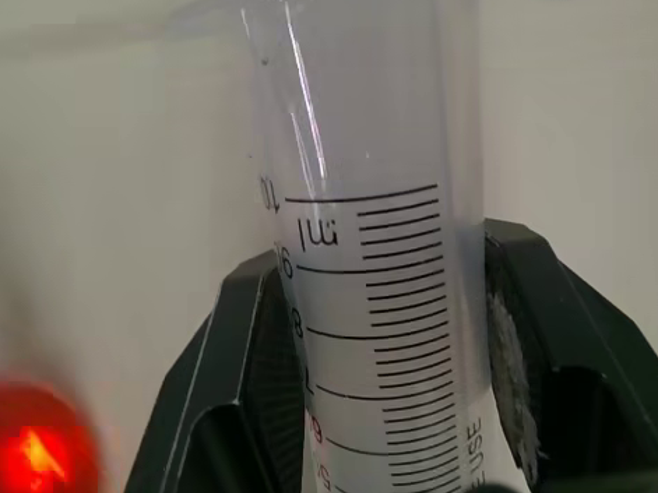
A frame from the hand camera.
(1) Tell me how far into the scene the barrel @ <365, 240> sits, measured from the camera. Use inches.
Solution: Its depth is about 3.0 inches.
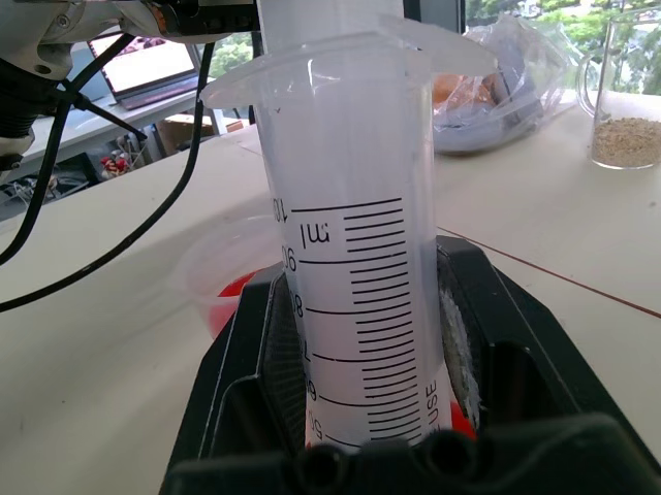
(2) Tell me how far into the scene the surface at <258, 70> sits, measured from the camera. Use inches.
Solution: Its depth is about 2.8 inches.
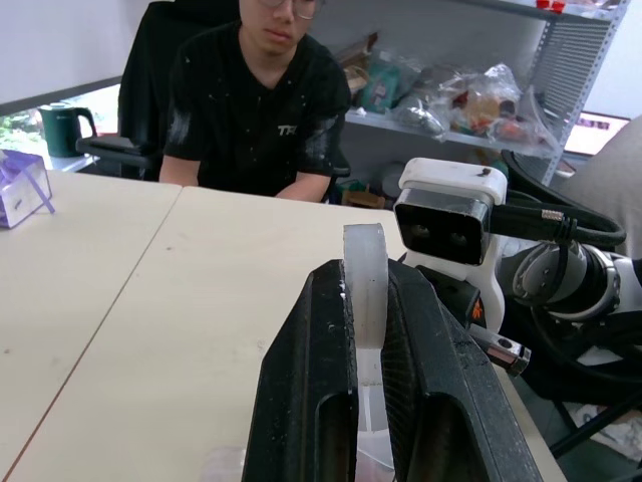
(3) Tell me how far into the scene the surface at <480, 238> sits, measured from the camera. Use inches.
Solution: Its depth is about 7.0 inches.
